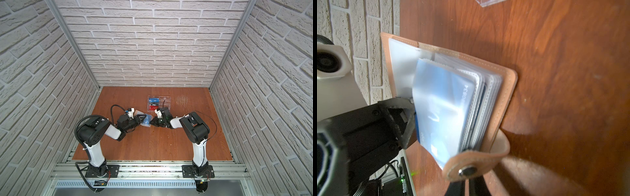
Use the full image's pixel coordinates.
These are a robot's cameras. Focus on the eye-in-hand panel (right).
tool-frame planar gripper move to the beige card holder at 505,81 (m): right by 0.024, up by 0.063
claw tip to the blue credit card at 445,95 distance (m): 0.056
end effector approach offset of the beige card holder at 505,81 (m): 0.008
